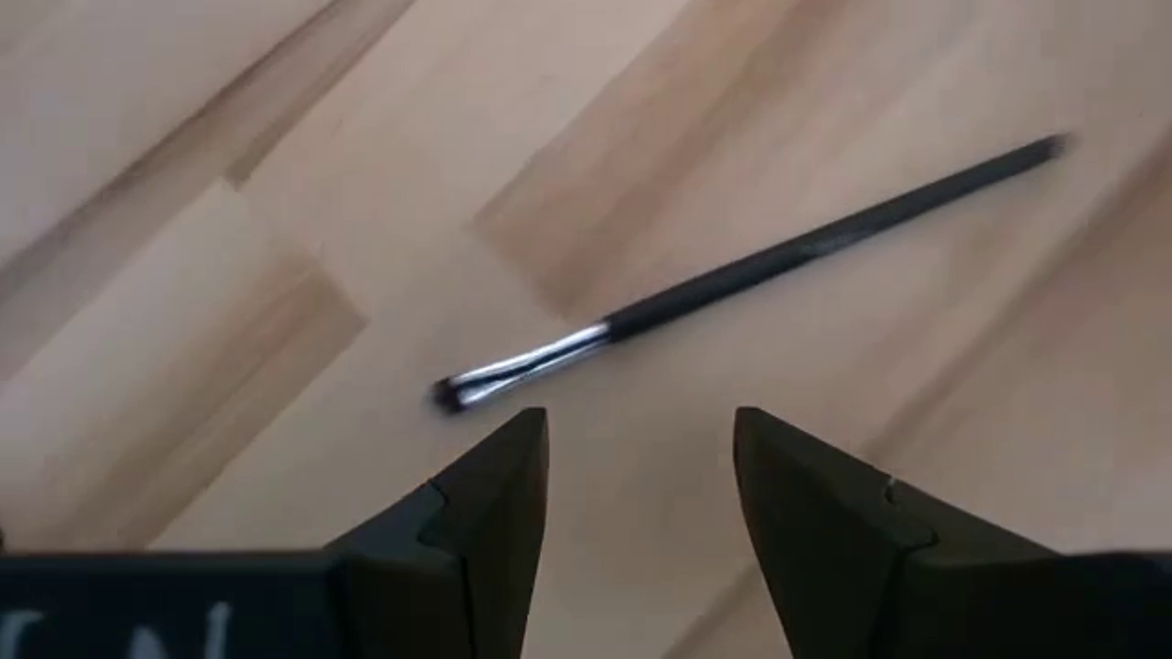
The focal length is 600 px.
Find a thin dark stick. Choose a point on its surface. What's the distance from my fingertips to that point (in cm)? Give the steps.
Where the fingertips would meet: at (645, 438), depth ≈ 11.0 cm
Thin dark stick: at (466, 390), depth ≈ 12.3 cm
Ahead = object depth - fingertip depth = 12.3 - 11.0 = 1.3 cm
Right of the fingertips ≈ -3.6 cm
Down from the fingertips ≈ -0.7 cm
Distance = sqrt(ahead^2 + right^2 + down^2) = sqrt(1.3^2 + (-3.6)^2 + (-0.7)^2) = 3.9 cm
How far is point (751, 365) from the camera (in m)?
0.124
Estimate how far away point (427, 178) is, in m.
0.125
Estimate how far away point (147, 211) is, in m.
0.125
